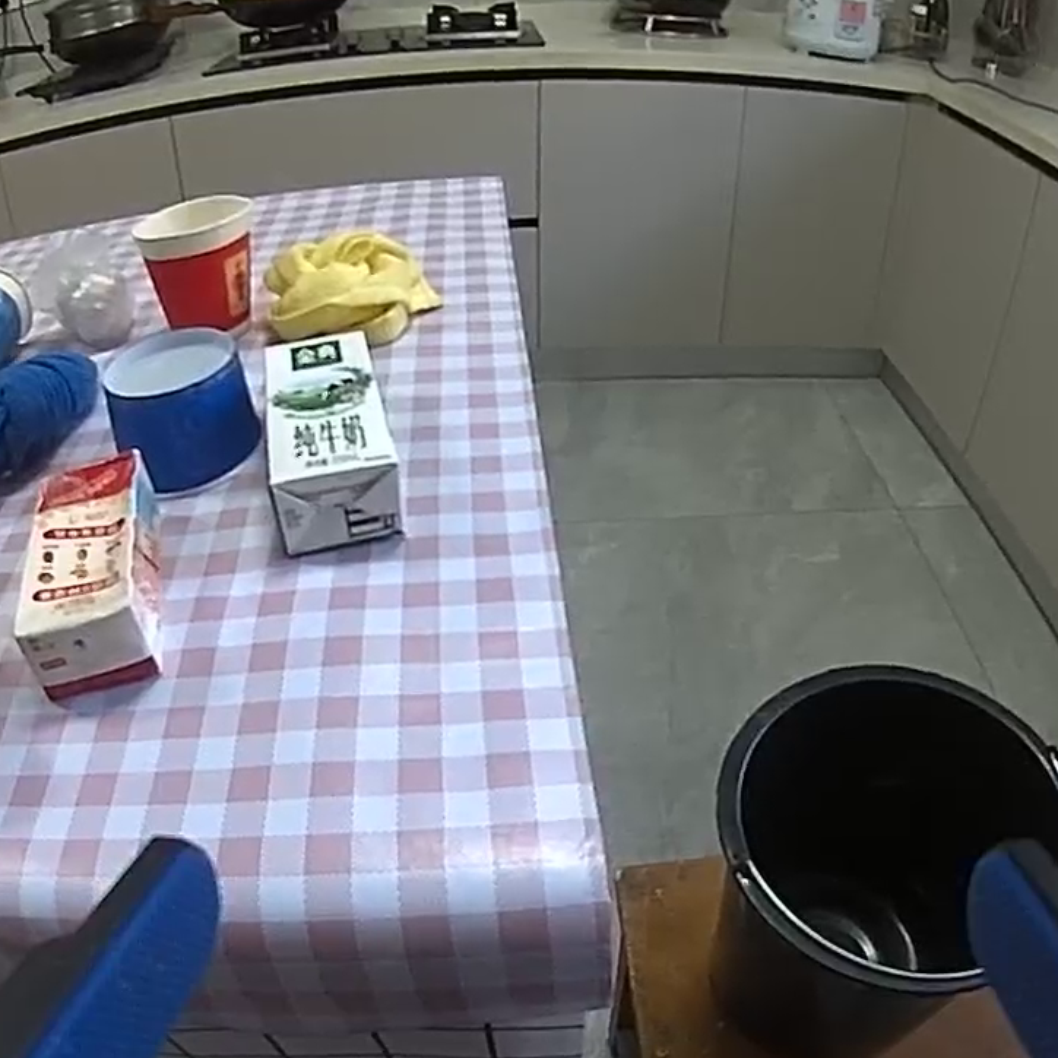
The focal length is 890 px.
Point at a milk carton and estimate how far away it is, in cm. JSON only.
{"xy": [329, 442], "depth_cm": 35.8}
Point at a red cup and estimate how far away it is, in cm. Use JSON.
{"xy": [193, 257], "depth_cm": 46.4}
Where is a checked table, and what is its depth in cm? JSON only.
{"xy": [351, 766], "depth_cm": 28.8}
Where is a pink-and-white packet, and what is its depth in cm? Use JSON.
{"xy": [91, 577], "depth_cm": 30.9}
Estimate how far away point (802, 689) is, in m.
0.58
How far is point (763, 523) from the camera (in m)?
1.78
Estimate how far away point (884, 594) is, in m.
1.64
